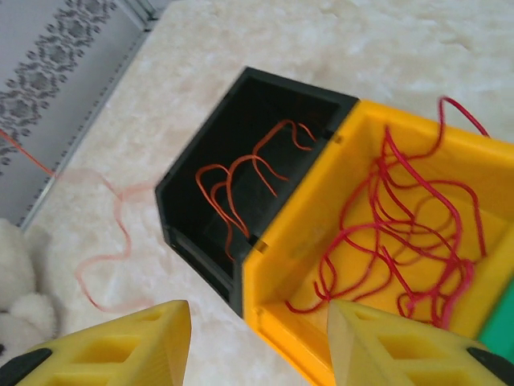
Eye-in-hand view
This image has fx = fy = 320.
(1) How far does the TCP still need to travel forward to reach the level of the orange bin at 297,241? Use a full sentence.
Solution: The axial distance from the jaws to the orange bin at 297,241 is 11.6cm.
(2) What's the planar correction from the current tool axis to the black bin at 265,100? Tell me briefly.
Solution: You'd move 0.8cm to the right and 2.4cm up.
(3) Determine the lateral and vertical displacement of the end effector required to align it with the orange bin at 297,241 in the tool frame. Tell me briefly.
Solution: Move the gripper 2.8cm to the right and 5.2cm down.
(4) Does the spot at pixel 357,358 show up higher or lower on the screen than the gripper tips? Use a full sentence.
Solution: In the shot, the spot at pixel 357,358 appears lower than the gripper tips.
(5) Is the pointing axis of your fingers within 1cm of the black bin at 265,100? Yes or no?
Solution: No
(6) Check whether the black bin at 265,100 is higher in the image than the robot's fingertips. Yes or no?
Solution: Yes.
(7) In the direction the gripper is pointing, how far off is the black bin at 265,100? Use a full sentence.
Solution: The approach-axis offset between the TCP and the black bin at 265,100 is 24.0cm.
